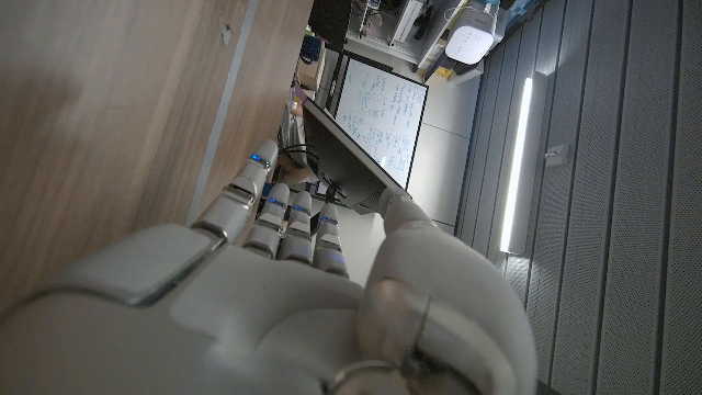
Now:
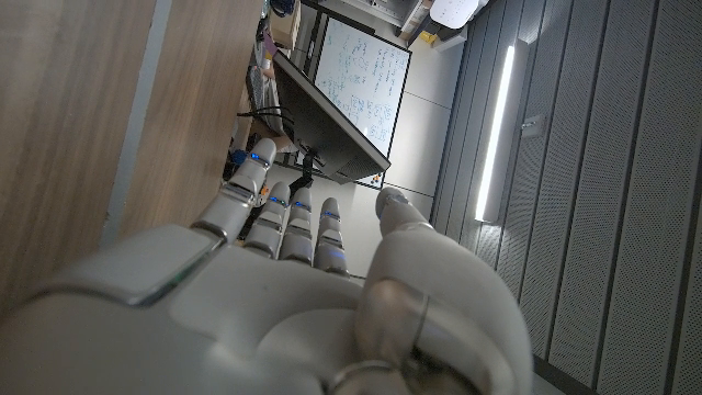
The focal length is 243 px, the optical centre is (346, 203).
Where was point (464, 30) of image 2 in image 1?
[480, 64]
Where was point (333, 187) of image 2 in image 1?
[352, 215]
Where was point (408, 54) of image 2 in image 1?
[425, 88]
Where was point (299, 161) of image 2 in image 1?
[321, 191]
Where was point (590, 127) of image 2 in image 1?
[620, 157]
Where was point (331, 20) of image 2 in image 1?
[352, 60]
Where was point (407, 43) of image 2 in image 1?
[424, 78]
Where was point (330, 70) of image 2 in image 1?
[350, 106]
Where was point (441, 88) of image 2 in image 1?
[459, 118]
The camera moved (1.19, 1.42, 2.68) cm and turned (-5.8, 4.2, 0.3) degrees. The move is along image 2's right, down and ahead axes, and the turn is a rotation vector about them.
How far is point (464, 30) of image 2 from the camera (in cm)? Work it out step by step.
Match in image 1: (480, 64)
Lens distortion: small, but non-square pixels can throw off triangulation
Depth ≈ 213.0 cm
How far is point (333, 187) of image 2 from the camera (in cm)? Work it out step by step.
Match in image 1: (352, 215)
Lens distortion: small
With the camera's turn undone = (352, 215) rotated by (5.8, -4.2, -0.3) degrees = (334, 190)
Shift in y = 190 - 187 = 3 px, too small to triangulate
Depth ≈ 220.1 cm
